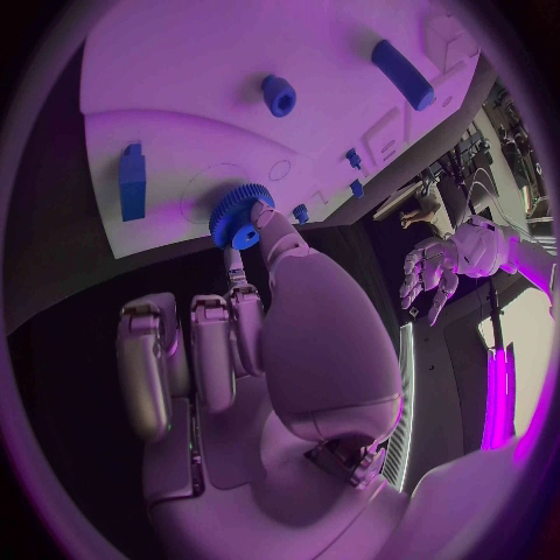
Q: Which of these is closer to the viewer: point [165, 228] or point [309, 159]? Reply in plain English.
A: I'd say point [165, 228].
Q: For my depth test, please say which of point [313, 109] and point [174, 244] is the farther object. Reply in plain English.
A: The farther one is point [174, 244].
Q: If I'm looking through this camera, how far away is point [289, 182]? Reply in plain English.
A: The depth is 6.2 inches.
